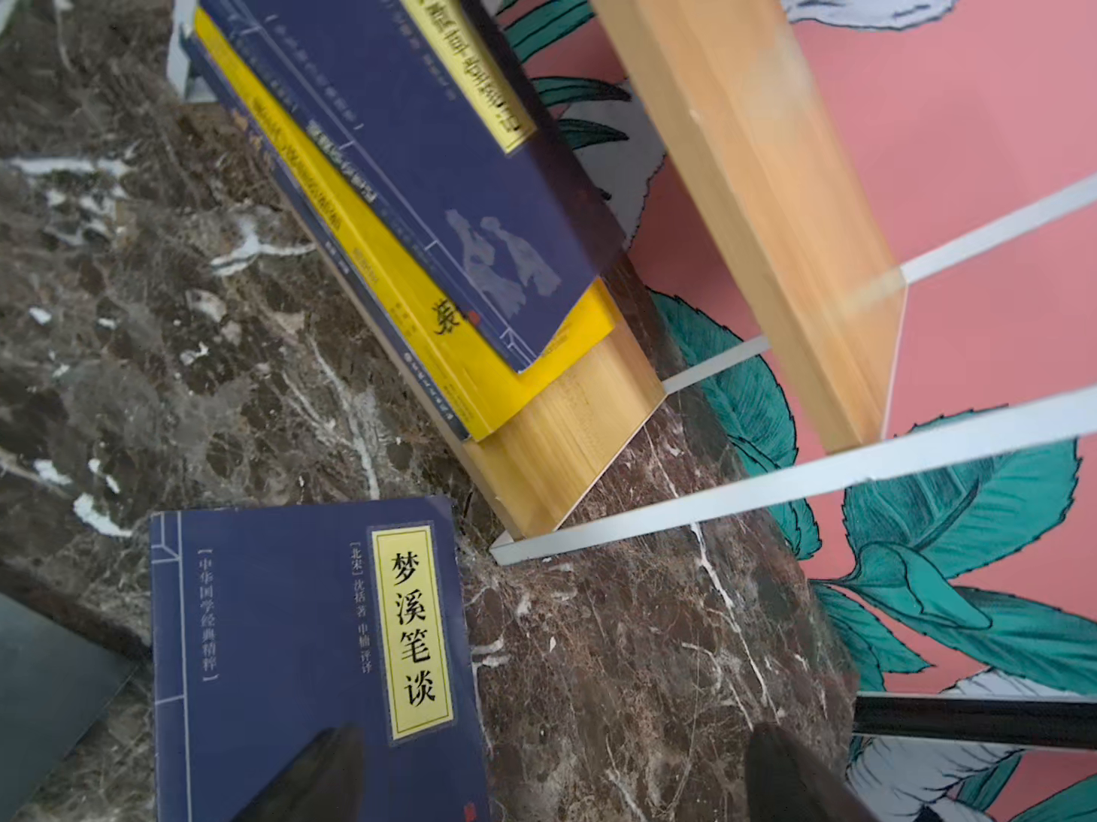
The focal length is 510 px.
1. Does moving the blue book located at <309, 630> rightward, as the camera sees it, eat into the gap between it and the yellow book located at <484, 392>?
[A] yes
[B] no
A
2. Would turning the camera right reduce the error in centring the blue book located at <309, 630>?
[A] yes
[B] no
B
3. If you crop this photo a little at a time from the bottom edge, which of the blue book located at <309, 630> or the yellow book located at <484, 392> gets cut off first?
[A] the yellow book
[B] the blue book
B
